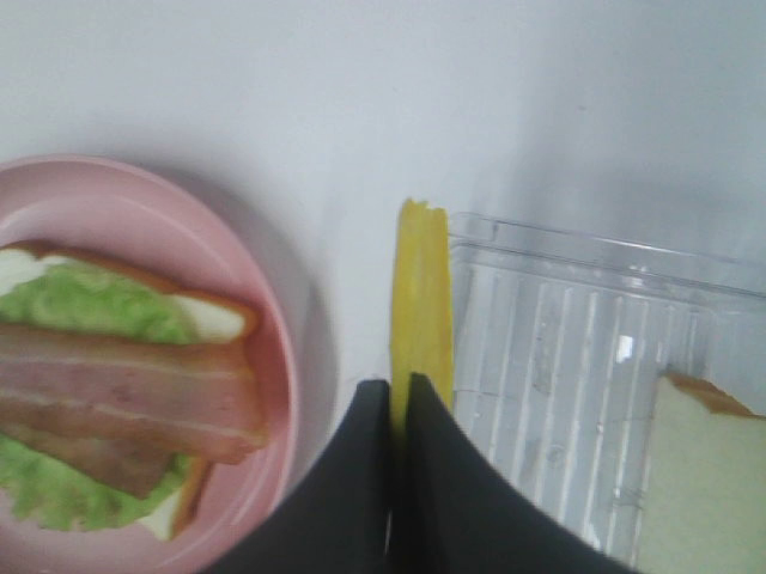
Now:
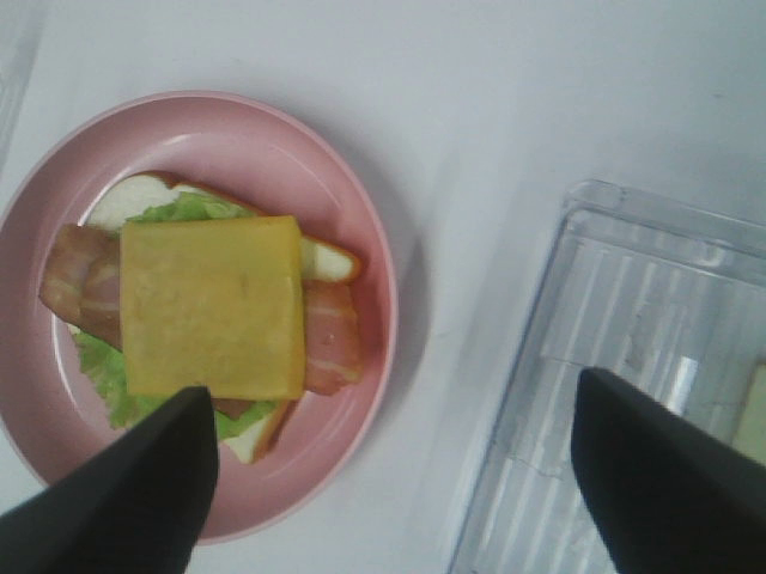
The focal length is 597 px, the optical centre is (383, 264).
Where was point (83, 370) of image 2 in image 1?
out of view
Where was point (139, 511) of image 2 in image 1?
on the gripper
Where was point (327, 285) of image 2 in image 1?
[219, 346]
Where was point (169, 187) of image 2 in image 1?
[36, 258]
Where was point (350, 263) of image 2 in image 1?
[242, 319]
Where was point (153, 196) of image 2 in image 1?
[21, 270]
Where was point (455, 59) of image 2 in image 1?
[330, 93]
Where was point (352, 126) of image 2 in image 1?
[232, 171]
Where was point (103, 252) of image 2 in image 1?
out of view
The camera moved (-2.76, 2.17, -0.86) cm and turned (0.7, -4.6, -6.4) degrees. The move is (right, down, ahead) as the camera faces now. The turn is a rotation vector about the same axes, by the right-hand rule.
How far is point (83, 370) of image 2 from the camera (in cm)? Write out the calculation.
Same point in image 1: out of view, so can't triangulate
Depth by eye ≈ 28.6 cm
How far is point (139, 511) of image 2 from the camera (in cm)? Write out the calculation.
Same point in image 1: it moves with the camera, so can't triangulate
Depth by eye ≈ 9.4 cm
